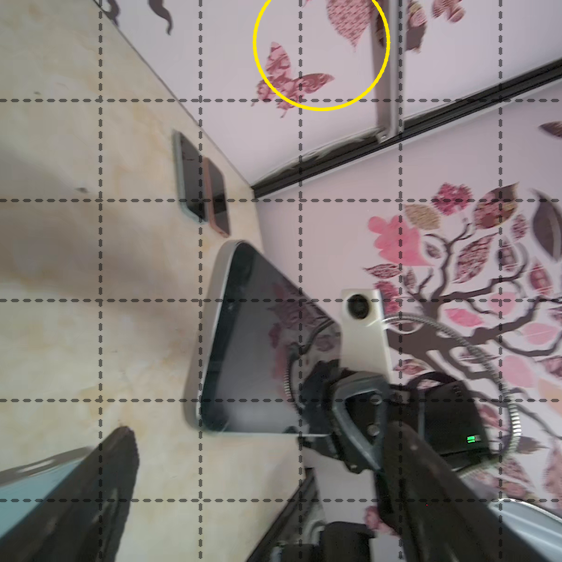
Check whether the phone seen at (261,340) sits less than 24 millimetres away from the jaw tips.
No

